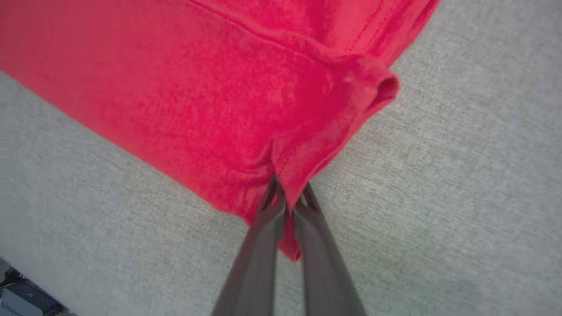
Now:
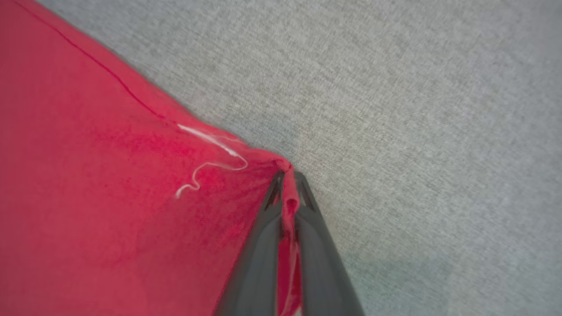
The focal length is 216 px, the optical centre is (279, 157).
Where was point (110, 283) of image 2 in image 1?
[231, 82]
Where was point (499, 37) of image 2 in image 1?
out of view
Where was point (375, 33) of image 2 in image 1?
out of view
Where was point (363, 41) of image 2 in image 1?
out of view
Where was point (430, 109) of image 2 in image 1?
out of view
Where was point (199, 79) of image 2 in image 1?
out of view
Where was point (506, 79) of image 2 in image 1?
out of view
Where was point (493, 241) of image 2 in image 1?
out of view
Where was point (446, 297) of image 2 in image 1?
out of view
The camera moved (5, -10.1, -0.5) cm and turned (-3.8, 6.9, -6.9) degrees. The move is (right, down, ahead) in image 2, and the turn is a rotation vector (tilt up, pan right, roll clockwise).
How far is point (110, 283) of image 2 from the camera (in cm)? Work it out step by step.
Same point in image 1: (231, 82)
Lens distortion: small
Without the rotation = (231, 82) rotated by (3.8, -6.9, 6.9) degrees = (212, 56)
Shift in y = 56 - 283 = -227 px
Pixels from centre = 56 - 157 = -101 px
Depth = (focal length · move down - pixels from centre · move ahead) / shift = (216 · (-10.1) - (-101) · (-0.5)) / (-227) = (-2181.6 - 50.5) / (-227) = -2232.1 / (-227) = 9.8 cm
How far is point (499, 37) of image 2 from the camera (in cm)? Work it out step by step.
Same point in image 1: out of view, so can't triangulate
Estimated depth ≈ 10.0 cm
